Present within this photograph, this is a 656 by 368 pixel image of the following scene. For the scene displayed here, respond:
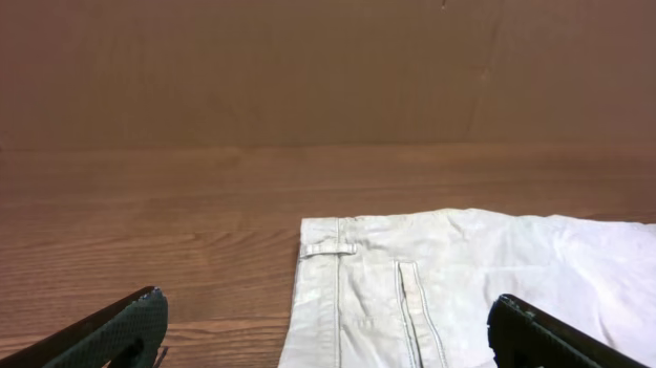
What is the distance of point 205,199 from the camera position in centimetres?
45.1

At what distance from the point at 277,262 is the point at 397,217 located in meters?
0.150

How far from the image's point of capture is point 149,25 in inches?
19.26

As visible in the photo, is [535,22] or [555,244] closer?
[555,244]

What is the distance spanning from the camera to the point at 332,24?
520 mm

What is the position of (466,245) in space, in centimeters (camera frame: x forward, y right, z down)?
(37.1, 15.2, 6.8)

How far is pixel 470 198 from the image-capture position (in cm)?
47.2

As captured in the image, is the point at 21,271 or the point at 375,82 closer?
the point at 21,271

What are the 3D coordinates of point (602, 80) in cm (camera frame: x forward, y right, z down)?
(62.9, 51.7, -19.5)

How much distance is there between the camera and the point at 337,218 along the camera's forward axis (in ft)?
1.328

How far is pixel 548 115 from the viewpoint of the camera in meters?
0.655

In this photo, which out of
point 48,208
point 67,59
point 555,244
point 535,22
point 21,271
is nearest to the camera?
point 21,271

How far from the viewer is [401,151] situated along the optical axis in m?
0.605

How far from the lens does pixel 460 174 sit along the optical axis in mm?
535

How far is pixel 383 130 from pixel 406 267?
0.334 m

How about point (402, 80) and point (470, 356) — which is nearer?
point (470, 356)

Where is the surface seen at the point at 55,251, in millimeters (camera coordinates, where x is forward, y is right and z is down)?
(356, -286, 70)

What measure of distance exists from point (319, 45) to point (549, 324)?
526 millimetres

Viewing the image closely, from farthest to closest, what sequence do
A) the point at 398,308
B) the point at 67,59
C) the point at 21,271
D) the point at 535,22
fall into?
1. the point at 535,22
2. the point at 67,59
3. the point at 21,271
4. the point at 398,308

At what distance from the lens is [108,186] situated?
47.3 centimetres

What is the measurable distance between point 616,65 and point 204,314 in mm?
789

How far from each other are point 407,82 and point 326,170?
0.698 ft

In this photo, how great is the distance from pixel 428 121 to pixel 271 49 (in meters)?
0.306
